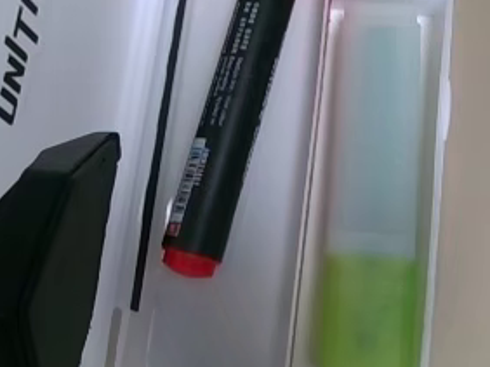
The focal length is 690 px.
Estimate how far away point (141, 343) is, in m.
0.198
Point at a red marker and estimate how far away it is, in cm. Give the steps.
Position in the image: (237, 110)
Opposite edges: (213, 78), (267, 93)
Apparent size = √((267 − 213)² + (93 − 78)²) = 56 px
Actual size ≈ 1.7 cm
Depth = focal length × actual size ÷ apparent size = 690 × 1.7 ÷ 56 = 20.9 cm
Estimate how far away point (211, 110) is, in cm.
20.4
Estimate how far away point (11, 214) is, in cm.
9.2
